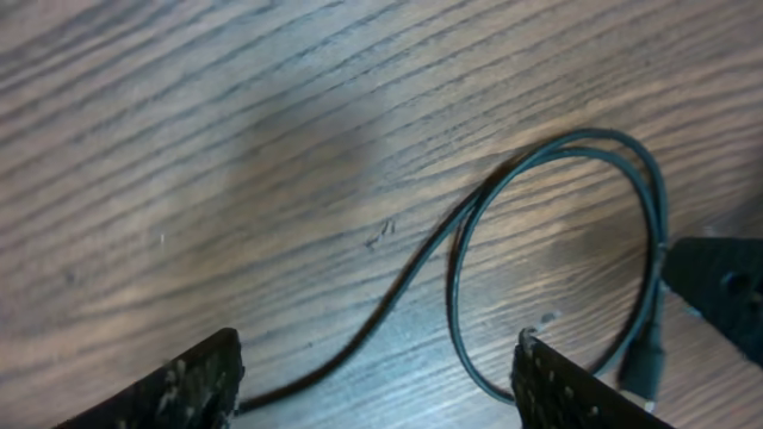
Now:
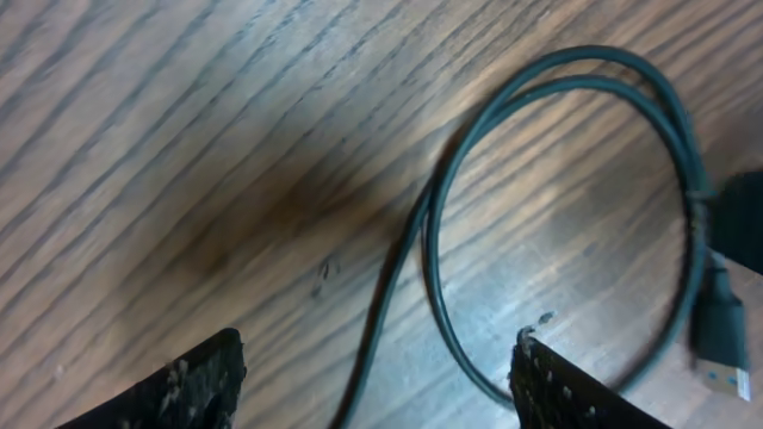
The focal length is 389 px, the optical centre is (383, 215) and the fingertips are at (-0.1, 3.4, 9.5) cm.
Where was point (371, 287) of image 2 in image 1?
[410, 253]
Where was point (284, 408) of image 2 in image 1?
[312, 326]
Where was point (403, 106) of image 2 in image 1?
[479, 129]
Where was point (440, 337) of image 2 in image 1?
[445, 309]
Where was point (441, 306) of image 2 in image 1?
[455, 285]
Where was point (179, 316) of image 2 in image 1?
[266, 226]
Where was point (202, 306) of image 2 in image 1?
[285, 225]
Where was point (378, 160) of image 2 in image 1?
[448, 161]
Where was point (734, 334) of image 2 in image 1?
[652, 375]
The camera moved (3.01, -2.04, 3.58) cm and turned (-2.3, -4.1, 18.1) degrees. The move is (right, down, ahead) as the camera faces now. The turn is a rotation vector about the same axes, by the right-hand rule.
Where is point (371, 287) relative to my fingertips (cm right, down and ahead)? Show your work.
In image 1: (410, 253)
Lens distortion: small
With the camera's turn undone = (410, 253) rotated by (2.3, 4.1, -18.1) degrees = (446, 223)
Disparity in x = 446 - 371 = 75 px
Pixels from centre = 446 - 383 = 63 px
Depth = (focal length × move right - pixels from centre × move ahead) / disparity = (389 × 3.01 - 63 × 3.58) / 75 = (1170.89 - 225.54) / 75 = 945.35 / 75 = 12.6 cm
Right of the camera = (x - centre x) × depth / focal length = (371 - 383) × 12.6 / 389 = -0.4 cm
Down from the camera = (y - centre y) × depth / focal length = (287 - 215) × 12.6 / 389 = 2.3 cm
Offset = (right, down, depth) - fingertips = (-0.4, 2.3, 12.6) - (-0.1, 3.4, 9.5) = (-0.3, -1.1, 3.1) cm
Between the fingers? no
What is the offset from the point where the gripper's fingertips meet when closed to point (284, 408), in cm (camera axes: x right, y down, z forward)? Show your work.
In image 1: (312, 326)
Lens distortion: small
With the camera's turn undone = (312, 326) rotated by (2.3, 4.1, -18.1) degrees = (375, 321)
Disparity in x = 375 - 284 = 91 px
Pixels from centre = 375 - 383 = -8 px
Depth = (focal length × move right - pixels from centre × move ahead) / disparity = (389 × 3.01 - (-8) × 3.58) / 91 = (1170.89 - (-28.64)) / 91 = 1199.53 / 91 = 13.2 cm
Right of the camera = (x - centre x) × depth / focal length = (284 - 383) × 13.2 / 389 = -3.4 cm
Down from the camera = (y - centre y) × depth / focal length = (408 - 215) × 13.2 / 389 = 6.5 cm
Offset = (right, down, depth) - fingertips = (-3.4, 6.5, 13.2) - (-0.1, 3.4, 9.5) = (-3.3, 3.1, 3.7) cm
Between the fingers? no
